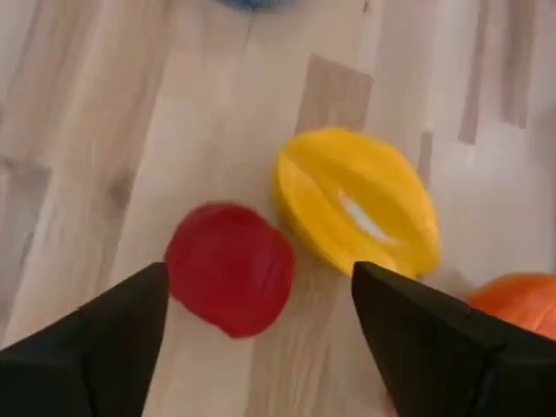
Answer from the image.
Can you tell which is nearer the fingertips, the red fruit near 231,254 or the yellow ridged plastic starfruit? Answer: The red fruit.
Q: lateral offset of the orange-red fruit near 534,300 from the end effector's fingertips. I need it in millimetres. Answer: 156 mm to the right.
wrist camera: gripper needs up or down to point at the orange-red fruit near 534,300? Answer: Down.
